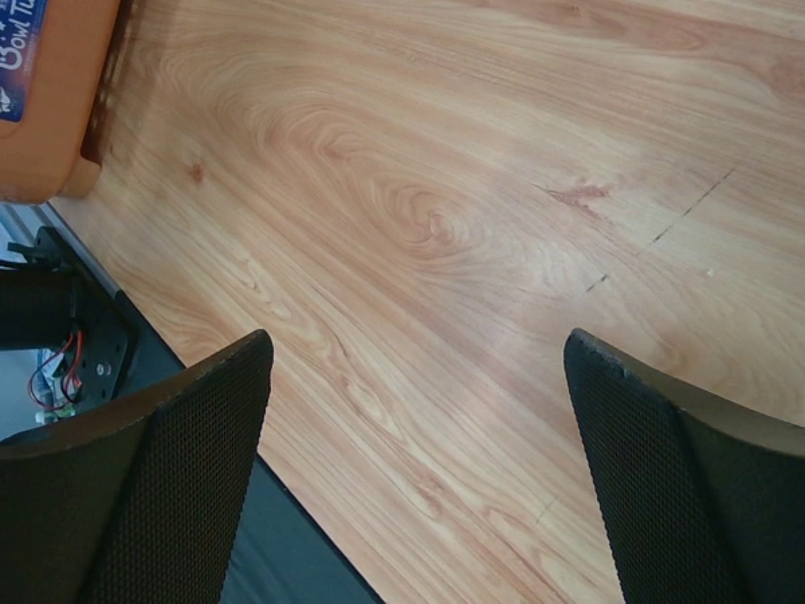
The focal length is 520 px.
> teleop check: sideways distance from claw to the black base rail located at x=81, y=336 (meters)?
About 0.269 meters to the left.
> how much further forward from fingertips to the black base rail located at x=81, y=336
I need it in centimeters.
Looks like 14.8 centimeters.
